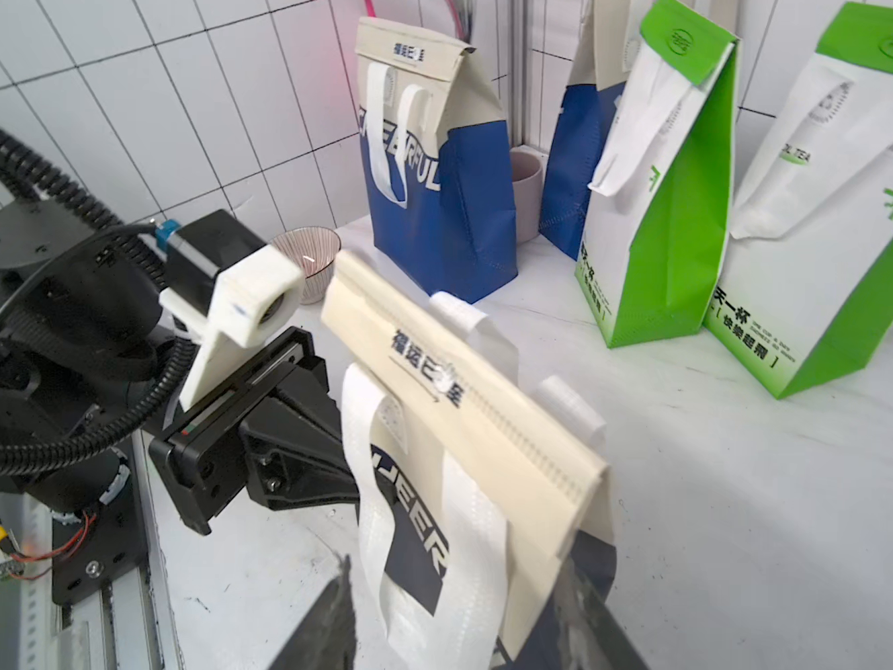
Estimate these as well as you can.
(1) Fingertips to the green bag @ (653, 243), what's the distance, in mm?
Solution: 376 millimetres
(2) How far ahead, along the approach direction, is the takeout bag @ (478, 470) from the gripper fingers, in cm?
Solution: 3.6 centimetres
